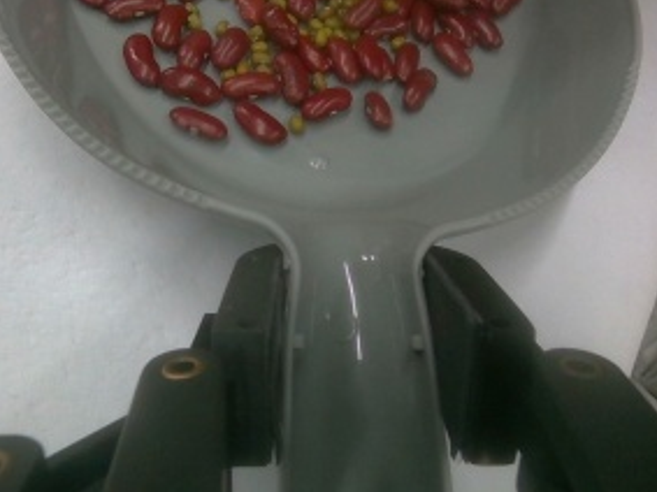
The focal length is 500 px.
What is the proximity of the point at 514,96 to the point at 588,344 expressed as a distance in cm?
8.0

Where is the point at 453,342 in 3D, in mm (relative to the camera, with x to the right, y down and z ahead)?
(19, 15, 79)

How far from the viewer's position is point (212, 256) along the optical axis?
12.6 centimetres

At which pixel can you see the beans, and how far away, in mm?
(298,47), 148 mm

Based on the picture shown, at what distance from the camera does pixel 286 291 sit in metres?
0.09

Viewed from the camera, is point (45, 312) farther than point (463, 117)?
No

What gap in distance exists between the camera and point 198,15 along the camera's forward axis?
0.15 meters

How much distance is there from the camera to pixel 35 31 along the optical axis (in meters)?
0.11

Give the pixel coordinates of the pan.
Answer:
(507, 126)

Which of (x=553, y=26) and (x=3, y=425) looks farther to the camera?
(x=553, y=26)

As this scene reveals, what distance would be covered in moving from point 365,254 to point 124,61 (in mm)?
85

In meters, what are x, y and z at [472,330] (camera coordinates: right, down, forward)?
(0.021, 0.012, 0.074)

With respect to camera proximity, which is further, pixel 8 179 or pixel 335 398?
pixel 8 179

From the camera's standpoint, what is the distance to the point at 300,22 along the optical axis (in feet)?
0.51

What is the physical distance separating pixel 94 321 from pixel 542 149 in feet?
0.40

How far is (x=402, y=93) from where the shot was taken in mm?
154

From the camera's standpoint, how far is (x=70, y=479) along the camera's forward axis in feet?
0.20

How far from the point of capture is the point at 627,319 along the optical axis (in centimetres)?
15.6

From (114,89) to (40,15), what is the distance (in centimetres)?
2.3
